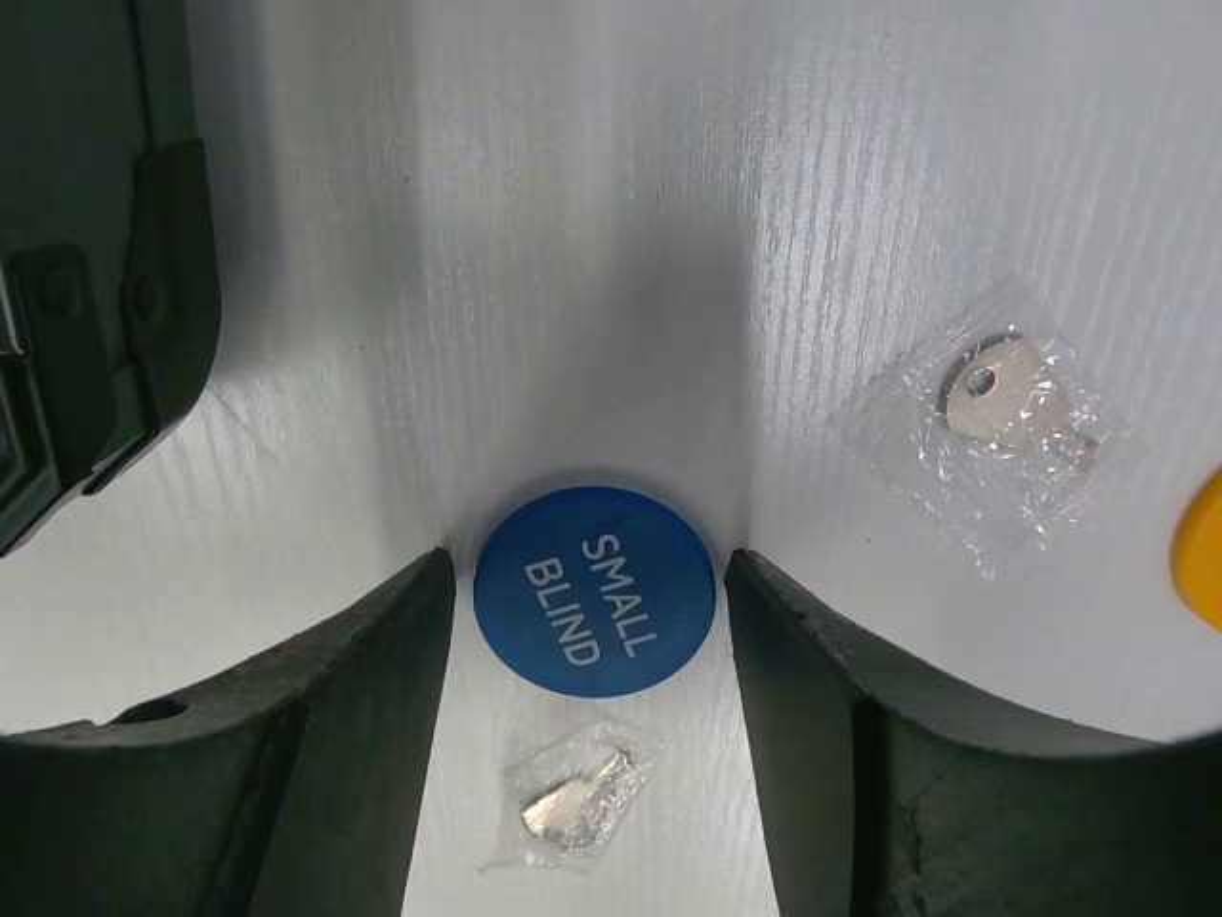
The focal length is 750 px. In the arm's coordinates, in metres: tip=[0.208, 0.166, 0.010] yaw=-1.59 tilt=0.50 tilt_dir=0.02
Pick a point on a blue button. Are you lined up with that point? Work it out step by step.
Blue button: at (594, 600)
Spot straight below the gripper: (592, 566)
Offset right in the picture ≈ 0.001 m
Offset up in the picture ≈ -0.005 m
Picture right, in the arm's axes = (cos(yaw), sin(yaw)) = (cos(-1.59), sin(-1.59)) = (-0.019, -1.000)
Picture up, in the arm's axes = (-sin(yaw), cos(yaw)) = (1.000, -0.019)
Move = offset right · picture right + offset up · picture up = 0.001 · (-0.019, -1.000) + (-0.005) · (1.000, -0.019) = (-0.005, -0.001) m
New position = tip + move = (0.208, 0.166) + (-0.005, -0.001) = (0.203, 0.165) m
Length of the move = √((-0.005)² + (-0.001)²) = 0.005 m
Lined up (within 0.02 m)? 0.005 < 0.02, so yes
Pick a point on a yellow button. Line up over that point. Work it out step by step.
Yellow button: at (1203, 554)
Spot straight below the gripper: (592, 566)
Offset right in the picture ≈ 0.121 m
Offset up in the picture ≈ 0.004 m
Picture right, in the arm's axes = (cos(yaw), sin(yaw)) = (cos(-1.59), sin(-1.59)) = (-0.019, -1.000)
Picture up, in the arm's axes = (-sin(yaw), cos(yaw)) = (1.000, -0.019)
Move = offset right · picture right + offset up · picture up = 0.121 · (-0.019, -1.000) + 0.004 · (1.000, -0.019) = (0.002, -0.121) m
New position = tip + move = (0.208, 0.166) + (0.002, -0.121) = (0.210, 0.045) m
Length of the move = √(0.002² + (-0.121)²) = 0.121 m
Lined up before moving (within 0.02 m)? 0.121 ≥ 0.02, so no
